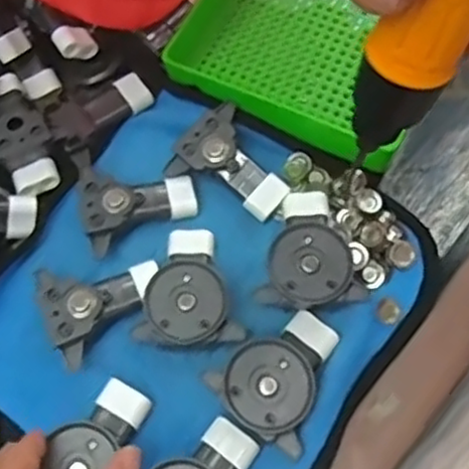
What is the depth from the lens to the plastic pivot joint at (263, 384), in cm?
33.8
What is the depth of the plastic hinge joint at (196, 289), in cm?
36.5
